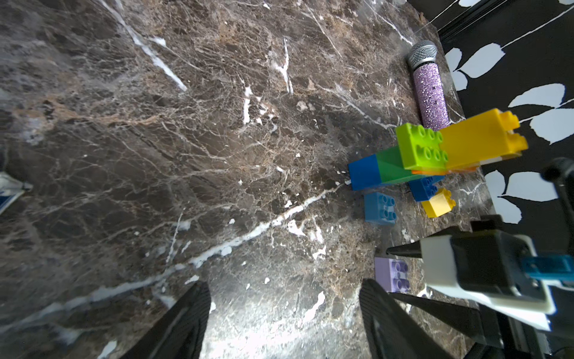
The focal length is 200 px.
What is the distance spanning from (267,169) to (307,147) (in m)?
0.06

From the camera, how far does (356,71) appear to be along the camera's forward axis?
318 millimetres

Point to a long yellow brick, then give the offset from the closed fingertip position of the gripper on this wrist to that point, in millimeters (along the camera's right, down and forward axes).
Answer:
(478, 139), offset (147, -75, 55)

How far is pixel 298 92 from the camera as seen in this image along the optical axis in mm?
237

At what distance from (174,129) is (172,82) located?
0.04m

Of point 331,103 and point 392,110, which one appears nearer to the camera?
point 331,103

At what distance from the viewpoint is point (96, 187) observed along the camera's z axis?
123 millimetres

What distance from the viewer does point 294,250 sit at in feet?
0.61

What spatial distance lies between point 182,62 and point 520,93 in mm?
831

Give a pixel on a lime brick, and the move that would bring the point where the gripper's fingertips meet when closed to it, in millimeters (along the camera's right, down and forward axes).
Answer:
[419,146], offset (103, -70, 55)

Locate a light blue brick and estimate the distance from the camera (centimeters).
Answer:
(380, 207), 23.7 centimeters

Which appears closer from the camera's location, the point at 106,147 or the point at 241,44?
the point at 106,147

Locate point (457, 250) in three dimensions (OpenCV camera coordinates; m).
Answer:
(0.110, 0.045, 0.125)

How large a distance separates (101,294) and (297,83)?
0.24 meters

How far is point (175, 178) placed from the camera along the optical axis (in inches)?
5.78

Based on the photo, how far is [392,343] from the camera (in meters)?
0.07

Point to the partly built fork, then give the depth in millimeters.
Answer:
(387, 171), 207 millimeters

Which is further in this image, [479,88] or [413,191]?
[479,88]

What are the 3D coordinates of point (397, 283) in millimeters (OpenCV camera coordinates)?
(125, 110, 216)

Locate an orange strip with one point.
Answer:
(434,170)

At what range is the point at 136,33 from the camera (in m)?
0.15

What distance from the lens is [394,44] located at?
430 millimetres
